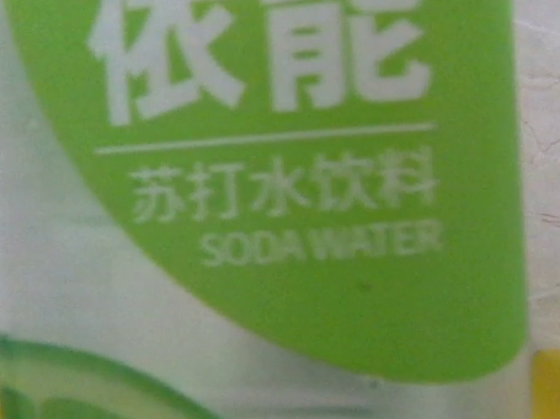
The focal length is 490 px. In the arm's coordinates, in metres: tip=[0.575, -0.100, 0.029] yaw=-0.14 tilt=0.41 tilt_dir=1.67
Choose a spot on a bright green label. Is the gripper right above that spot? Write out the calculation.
Bright green label: at (271, 76)
Spot straight below the gripper: (327, 374)
Error right in the picture ~ -0.002 m
Error up in the picture ~ 0.050 m
Picture right, in the arm's axes = (cos(yaw), sin(yaw)) = (cos(-0.14), sin(-0.14)) = (0.990, -0.140)
Picture up, in the arm's axes = (-sin(yaw), cos(yaw)) = (0.140, 0.990)
Move = error right * picture right + error up * picture up = -0.002 * (0.990, -0.140) + 0.050 * (0.140, 0.990) = (0.005, 0.050) m
Goal = tip + move = (0.575, -0.100) + (0.005, 0.050) = (0.580, -0.050) m
Length of the move = sqrt(0.005**2 + 0.050**2) = 0.050 m
Lined up (within 0.02 m)? 0.050 >= 0.02, so no
